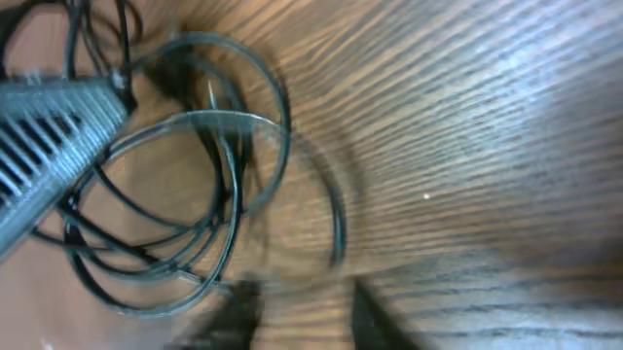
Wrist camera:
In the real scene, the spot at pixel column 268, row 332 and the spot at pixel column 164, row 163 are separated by 139 mm, point to point.
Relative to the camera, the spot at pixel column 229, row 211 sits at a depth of 188 mm.
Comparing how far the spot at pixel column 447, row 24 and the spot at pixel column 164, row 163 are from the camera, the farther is the spot at pixel column 164, row 163.
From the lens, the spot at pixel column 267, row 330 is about 187 mm away.
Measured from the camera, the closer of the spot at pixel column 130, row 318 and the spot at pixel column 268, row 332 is the spot at pixel column 268, row 332.
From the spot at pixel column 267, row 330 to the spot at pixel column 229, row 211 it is 74 mm.
